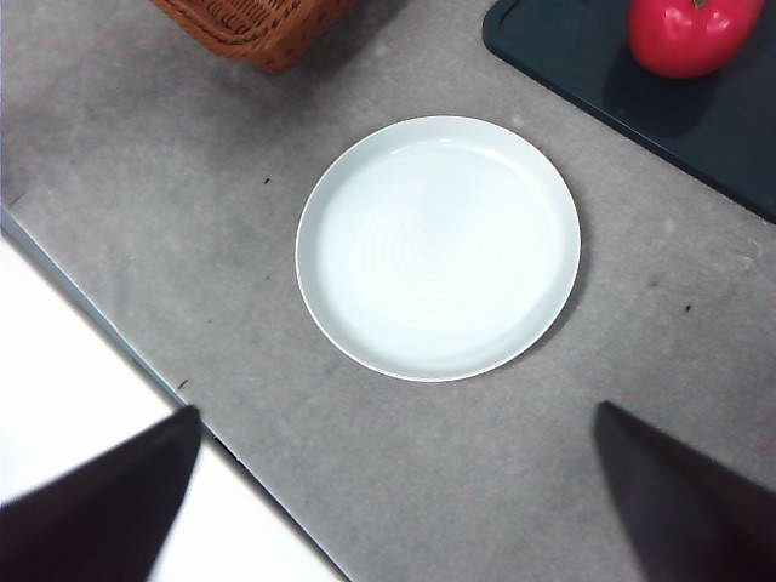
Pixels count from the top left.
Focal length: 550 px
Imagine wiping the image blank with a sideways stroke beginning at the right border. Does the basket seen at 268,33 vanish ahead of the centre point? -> No.
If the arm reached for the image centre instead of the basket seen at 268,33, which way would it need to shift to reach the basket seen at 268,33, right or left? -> Left.
